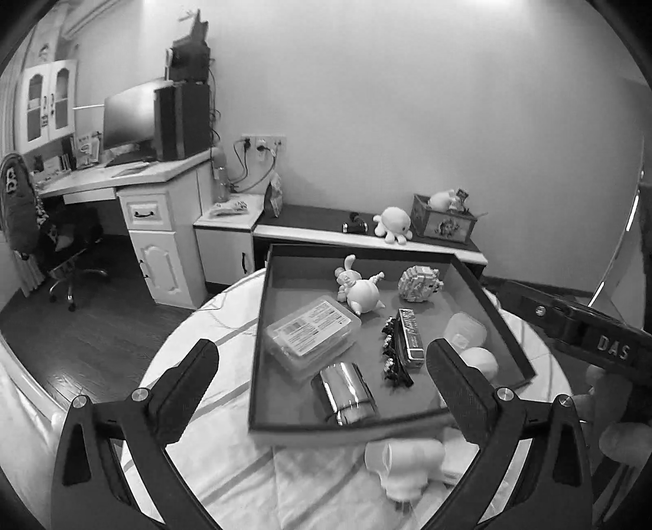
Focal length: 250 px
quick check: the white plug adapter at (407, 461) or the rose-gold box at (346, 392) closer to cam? The white plug adapter.
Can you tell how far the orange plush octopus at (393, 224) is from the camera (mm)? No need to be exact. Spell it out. One thousand one hundred fourteen millimetres.
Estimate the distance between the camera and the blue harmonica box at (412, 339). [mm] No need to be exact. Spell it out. Two hundred sixty-two millimetres.
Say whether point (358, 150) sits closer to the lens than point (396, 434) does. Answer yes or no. No.
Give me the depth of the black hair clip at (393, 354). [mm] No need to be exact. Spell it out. Two hundred forty-eight millimetres.
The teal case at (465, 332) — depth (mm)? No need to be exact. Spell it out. Two hundred forty-six millimetres.
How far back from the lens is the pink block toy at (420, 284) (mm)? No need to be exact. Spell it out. Three hundred sixteen millimetres.
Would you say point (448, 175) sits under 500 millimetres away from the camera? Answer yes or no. No.
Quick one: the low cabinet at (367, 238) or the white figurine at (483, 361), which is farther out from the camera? The low cabinet.
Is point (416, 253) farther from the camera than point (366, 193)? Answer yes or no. No.
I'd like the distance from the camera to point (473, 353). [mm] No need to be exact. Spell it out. One hundred eighty-nine millimetres.
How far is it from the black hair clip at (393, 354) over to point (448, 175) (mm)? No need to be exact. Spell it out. One thousand three hundred thirty-two millimetres.
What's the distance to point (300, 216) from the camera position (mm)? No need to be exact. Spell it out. One thousand two hundred sixty-eight millimetres.
